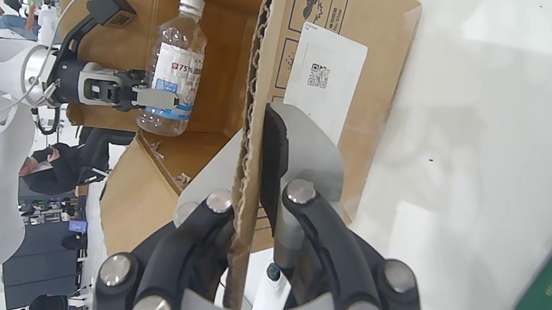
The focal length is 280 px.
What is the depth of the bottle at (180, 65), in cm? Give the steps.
Actual size ≈ 6.2 cm
Opposite edges: (151, 59), (202, 70)
Size in pixels = √((202 - 151)² + (70 - 59)²) = 52 px
Depth = focal length × actual size / size in pixels = 280 × 6.2 / 52 = 33.4 cm
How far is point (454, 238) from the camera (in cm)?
22.8
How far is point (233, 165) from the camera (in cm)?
10.1
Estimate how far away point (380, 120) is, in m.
0.26
